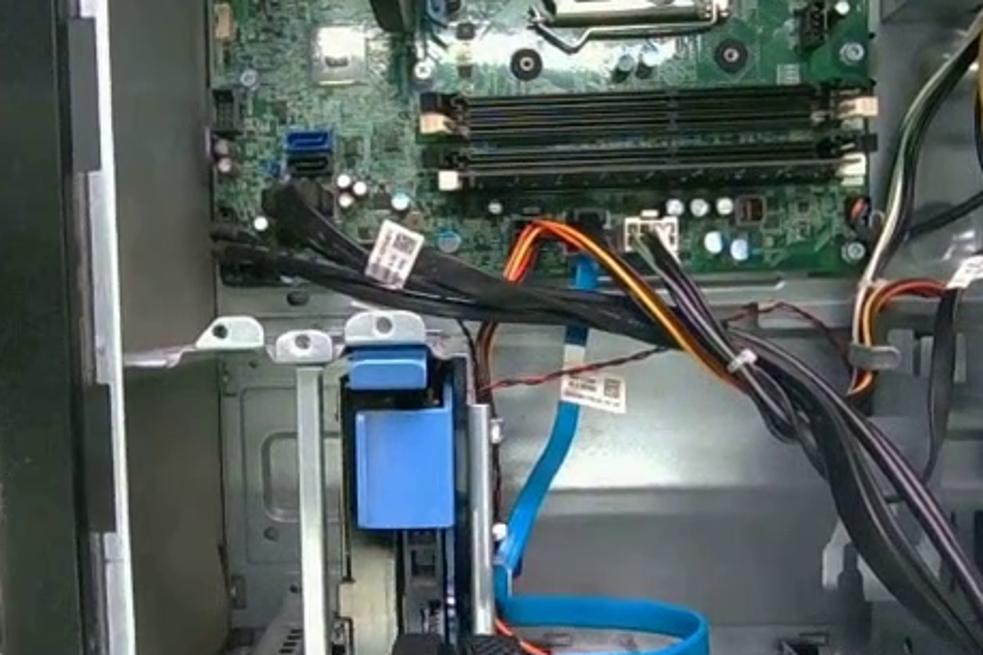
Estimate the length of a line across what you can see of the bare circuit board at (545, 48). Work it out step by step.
Actual size ≈ 24.4 cm
Edges: (213, 48), (868, 48)
Size in pixels = 868 − 213 = 655 px
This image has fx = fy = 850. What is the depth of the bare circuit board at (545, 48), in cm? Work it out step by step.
Distance from the camera = focal length × actual size / size in pixels = 850 × 24.4 / 655 = 31.7 cm
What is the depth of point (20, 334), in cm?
17.4
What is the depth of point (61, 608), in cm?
17.7
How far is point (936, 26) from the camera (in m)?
0.32
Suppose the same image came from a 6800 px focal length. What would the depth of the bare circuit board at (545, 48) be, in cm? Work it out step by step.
Distance from the camera = focal length × actual size / size in pixels = 6800 × 24.4 / 655 = 253.3 cm
